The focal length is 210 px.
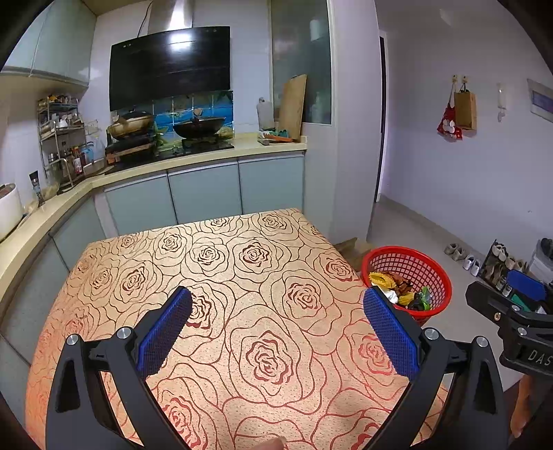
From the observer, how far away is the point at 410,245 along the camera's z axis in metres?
1.577

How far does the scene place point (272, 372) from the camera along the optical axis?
0.218 m

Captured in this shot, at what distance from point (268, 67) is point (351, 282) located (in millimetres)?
1636

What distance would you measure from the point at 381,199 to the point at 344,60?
6.503 feet

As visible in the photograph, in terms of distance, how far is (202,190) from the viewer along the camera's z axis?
1.030 m

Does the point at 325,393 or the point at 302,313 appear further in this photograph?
the point at 302,313

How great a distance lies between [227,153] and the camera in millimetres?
999

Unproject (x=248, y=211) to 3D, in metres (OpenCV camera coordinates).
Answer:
(-0.155, -0.105, 1.188)

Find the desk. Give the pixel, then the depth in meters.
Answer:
(263,312), 0.305 meters

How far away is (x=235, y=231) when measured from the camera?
51.2 centimetres

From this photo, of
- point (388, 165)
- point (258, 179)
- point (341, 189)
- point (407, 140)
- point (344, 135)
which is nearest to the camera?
point (344, 135)

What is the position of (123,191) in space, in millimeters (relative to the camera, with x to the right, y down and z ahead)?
(-761, -190, 855)

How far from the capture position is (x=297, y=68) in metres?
0.993

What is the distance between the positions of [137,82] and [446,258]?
2671mm

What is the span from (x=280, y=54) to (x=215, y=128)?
738mm

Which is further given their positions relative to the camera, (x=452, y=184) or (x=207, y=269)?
(x=452, y=184)

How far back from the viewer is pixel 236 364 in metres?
0.227

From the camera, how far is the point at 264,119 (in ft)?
4.676
